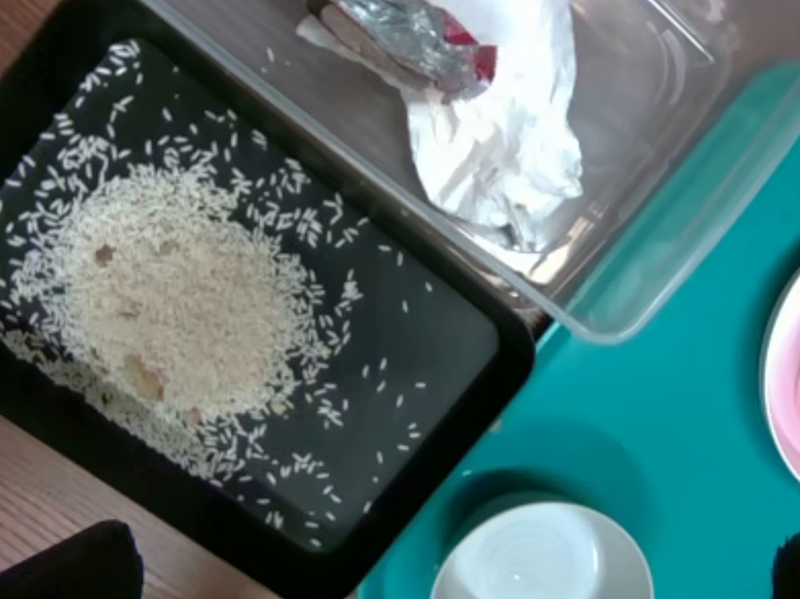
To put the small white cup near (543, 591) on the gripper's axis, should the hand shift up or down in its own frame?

down

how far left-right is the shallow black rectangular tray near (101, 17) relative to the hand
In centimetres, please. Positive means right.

-17.2

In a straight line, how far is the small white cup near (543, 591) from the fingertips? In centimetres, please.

32.2

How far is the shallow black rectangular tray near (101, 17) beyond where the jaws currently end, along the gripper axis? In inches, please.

10.9

